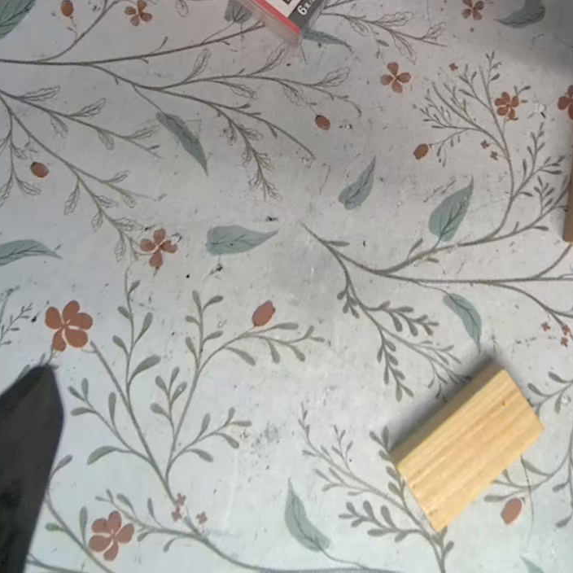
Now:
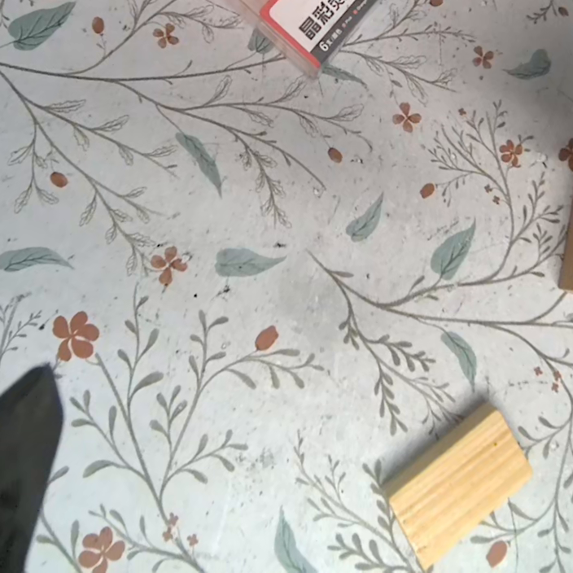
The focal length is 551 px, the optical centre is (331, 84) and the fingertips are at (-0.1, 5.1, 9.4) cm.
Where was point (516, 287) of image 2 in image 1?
[519, 243]
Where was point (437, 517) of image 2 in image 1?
[448, 479]
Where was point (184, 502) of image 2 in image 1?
[191, 482]
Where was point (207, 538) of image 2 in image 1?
[217, 515]
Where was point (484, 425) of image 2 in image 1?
[491, 385]
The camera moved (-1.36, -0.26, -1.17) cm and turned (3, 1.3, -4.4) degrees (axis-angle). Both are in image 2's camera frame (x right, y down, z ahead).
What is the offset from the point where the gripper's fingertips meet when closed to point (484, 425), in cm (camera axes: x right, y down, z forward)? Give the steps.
Same point in image 1: (491, 385)
Lens distortion: small, but non-square pixels can throw off triangulation
Depth by eye ≈ 24.2 cm
Right of the camera ≈ 6.7 cm
Down from the camera ≈ 14.0 cm
Offset = (right, down, depth) − fingertips = (6.7, 14.0, 24.2) − (-0.1, 5.1, 9.4) = (6.8, 8.9, 14.8) cm
Between the fingers? no
